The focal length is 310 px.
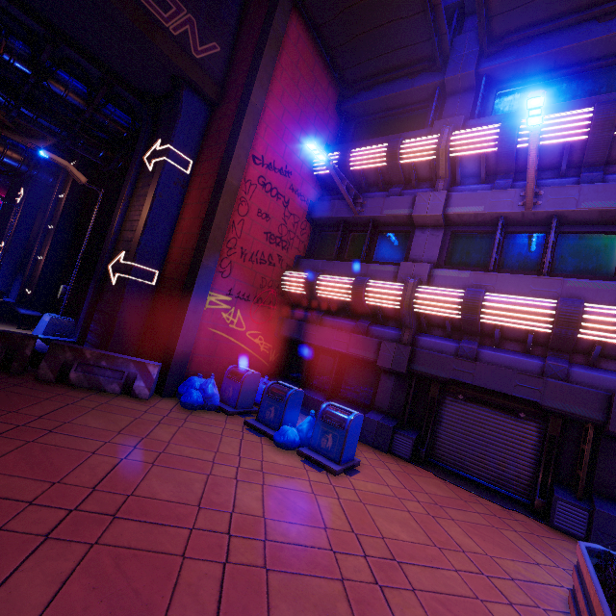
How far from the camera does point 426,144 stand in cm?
930

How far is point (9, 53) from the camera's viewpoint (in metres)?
9.12

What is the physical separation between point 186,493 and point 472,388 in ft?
23.2

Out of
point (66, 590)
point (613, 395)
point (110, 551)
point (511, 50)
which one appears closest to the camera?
point (66, 590)

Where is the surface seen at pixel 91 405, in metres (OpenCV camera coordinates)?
(-4.53, 2.05, 6.46)

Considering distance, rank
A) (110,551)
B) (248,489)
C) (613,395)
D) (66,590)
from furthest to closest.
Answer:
(613,395) → (248,489) → (110,551) → (66,590)

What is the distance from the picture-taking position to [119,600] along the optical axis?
2600 millimetres

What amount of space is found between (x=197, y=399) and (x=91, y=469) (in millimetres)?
3520

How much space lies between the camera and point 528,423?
7.39m

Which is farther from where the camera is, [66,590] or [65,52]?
[65,52]

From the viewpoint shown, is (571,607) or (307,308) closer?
(571,607)

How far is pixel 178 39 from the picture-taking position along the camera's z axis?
9070mm

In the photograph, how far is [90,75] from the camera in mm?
10383

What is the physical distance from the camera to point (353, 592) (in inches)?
131

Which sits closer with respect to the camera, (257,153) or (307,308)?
(257,153)

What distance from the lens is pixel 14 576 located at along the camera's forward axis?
2.57m

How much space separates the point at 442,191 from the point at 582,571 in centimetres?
860

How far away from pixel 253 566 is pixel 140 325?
8238mm

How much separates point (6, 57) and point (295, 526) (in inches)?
572

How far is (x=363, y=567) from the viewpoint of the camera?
12.3ft

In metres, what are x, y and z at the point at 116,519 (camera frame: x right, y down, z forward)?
(-2.17, 2.40, 3.49)

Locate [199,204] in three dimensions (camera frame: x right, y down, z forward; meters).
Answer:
(-3.38, -3.23, 9.60)

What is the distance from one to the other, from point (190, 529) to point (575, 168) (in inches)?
439
